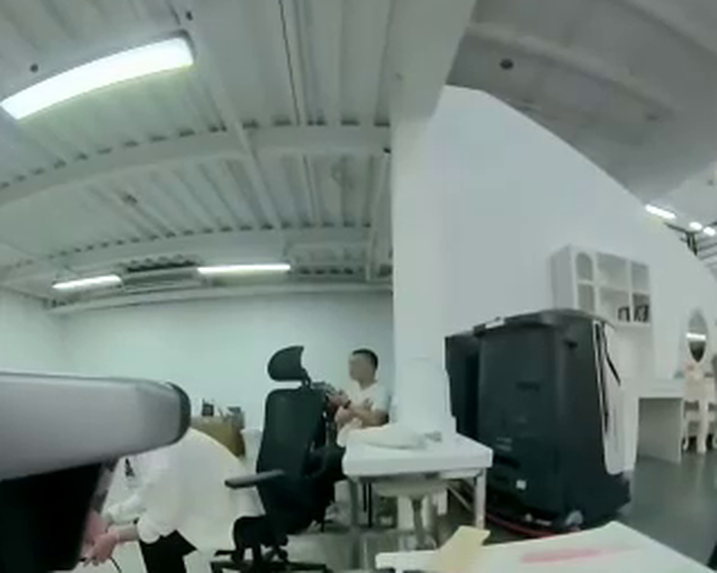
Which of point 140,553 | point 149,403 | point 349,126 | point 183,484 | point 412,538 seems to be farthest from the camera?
point 349,126

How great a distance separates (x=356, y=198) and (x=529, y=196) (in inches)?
63.95

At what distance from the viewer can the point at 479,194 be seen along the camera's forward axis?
2806 mm

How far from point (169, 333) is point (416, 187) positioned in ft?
13.965

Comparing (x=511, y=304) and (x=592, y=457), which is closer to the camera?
(x=592, y=457)

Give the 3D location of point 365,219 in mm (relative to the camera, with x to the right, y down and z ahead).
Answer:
(69, -749, 3914)

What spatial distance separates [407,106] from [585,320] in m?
1.571

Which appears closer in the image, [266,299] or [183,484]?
[183,484]

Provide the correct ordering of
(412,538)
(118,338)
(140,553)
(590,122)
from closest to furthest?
1. (412,538)
2. (140,553)
3. (118,338)
4. (590,122)

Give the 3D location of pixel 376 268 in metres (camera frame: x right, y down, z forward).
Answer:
(0.230, -0.237, 4.530)

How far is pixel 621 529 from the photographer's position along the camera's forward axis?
0.326 m

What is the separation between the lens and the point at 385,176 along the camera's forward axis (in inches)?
109.99

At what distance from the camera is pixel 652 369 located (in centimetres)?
232.7

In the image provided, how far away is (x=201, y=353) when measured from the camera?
4638 mm

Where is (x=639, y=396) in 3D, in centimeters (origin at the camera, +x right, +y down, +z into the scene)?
(213.7, 69.1, 196.5)

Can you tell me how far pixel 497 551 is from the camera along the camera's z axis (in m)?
0.328

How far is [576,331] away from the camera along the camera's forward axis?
4.197 ft

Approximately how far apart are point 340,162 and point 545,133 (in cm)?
204.2

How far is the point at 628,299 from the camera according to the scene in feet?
8.238

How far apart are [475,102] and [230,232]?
114.73 inches

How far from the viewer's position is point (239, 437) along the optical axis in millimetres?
4280

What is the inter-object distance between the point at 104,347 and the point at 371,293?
161.21 inches

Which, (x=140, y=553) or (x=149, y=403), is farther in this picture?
(x=140, y=553)
